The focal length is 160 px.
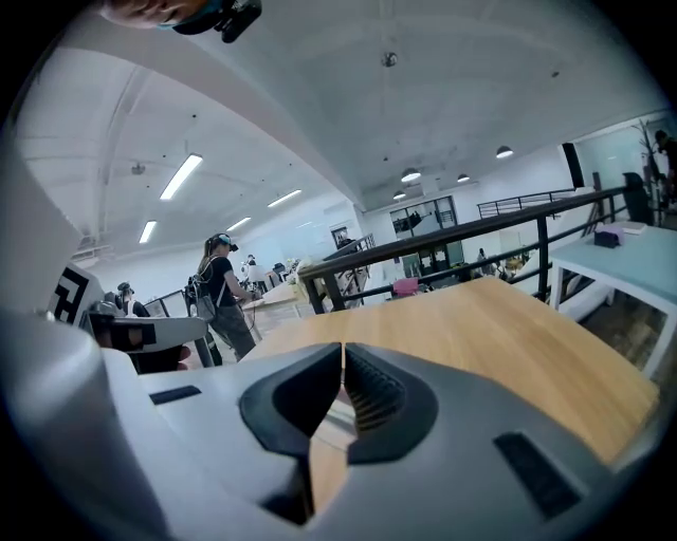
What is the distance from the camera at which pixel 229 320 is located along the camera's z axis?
1154 millimetres

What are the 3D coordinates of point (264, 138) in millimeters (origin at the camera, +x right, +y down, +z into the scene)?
(-1612, -2639, 2618)

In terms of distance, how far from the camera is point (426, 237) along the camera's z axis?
749mm

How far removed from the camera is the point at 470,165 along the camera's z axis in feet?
15.38

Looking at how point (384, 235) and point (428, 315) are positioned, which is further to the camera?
point (384, 235)

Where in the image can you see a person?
[220,292]

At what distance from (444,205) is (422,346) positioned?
7556mm

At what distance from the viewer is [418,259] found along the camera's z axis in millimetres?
7212

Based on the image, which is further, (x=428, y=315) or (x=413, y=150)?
(x=413, y=150)

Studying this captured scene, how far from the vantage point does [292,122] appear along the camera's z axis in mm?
1007

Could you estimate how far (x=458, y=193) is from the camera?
18.197 feet

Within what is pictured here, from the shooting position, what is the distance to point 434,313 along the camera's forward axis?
21.21 inches

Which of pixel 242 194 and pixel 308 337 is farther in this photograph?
pixel 242 194

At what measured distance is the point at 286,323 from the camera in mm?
857

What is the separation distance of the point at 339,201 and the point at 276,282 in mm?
3558

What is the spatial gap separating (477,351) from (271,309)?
156.2cm

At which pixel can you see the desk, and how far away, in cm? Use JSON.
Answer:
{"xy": [475, 329], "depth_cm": 37.6}

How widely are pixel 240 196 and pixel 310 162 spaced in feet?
13.04

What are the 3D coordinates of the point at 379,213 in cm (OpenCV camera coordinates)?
(169.8, -231.5, 695.0)
